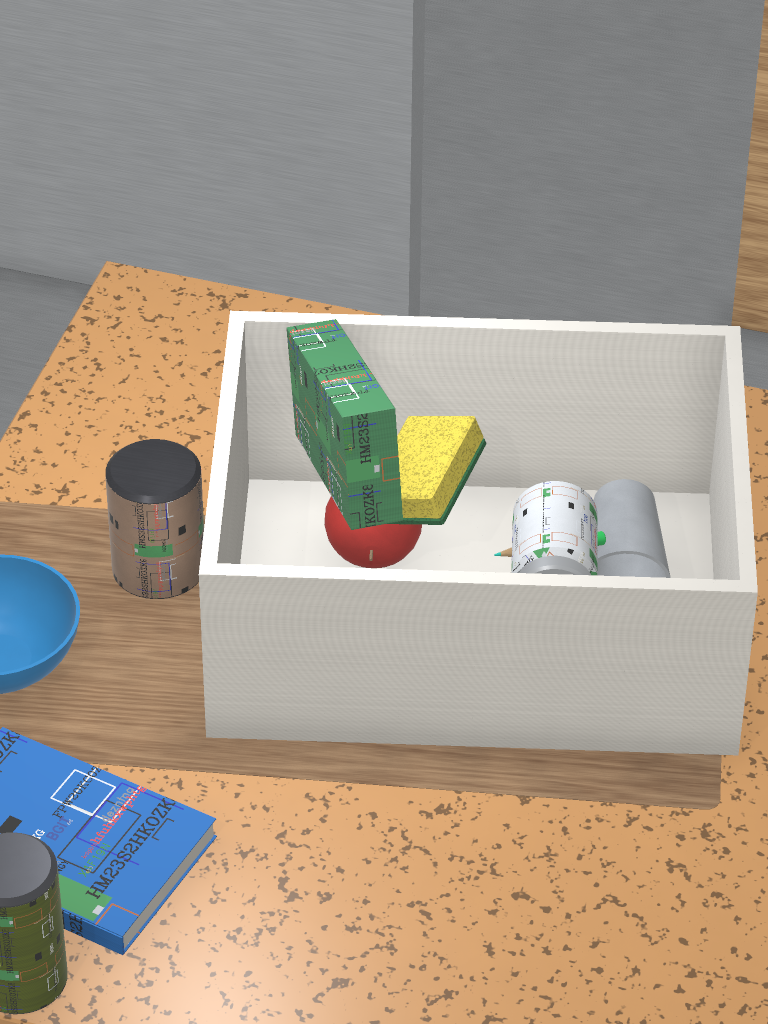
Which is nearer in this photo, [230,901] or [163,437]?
[230,901]

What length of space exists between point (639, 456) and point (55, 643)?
0.497m

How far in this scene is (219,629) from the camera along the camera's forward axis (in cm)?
233.4

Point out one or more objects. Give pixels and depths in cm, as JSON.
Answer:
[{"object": "box", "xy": [345, 424], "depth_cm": 235.3}, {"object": "sponge", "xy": [435, 464], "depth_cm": 246.0}]

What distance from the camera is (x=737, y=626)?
231.1cm

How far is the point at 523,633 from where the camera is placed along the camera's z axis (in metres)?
2.324

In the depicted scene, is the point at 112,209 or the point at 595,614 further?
the point at 112,209

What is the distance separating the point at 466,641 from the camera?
2.332 meters

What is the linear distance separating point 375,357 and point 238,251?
130.1 centimetres

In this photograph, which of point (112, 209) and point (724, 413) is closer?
point (724, 413)

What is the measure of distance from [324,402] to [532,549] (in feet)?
0.640

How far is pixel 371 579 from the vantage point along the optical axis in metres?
2.294

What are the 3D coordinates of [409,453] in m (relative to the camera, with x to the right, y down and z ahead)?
(0.020, -0.045, 2.482)

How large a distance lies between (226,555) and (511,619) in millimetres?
230

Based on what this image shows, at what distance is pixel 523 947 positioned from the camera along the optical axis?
226.5cm

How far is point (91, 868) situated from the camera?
228.9 centimetres

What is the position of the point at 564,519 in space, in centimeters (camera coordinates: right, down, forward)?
(13.4, 0.6, 237.8)

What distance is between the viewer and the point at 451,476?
96.79 inches
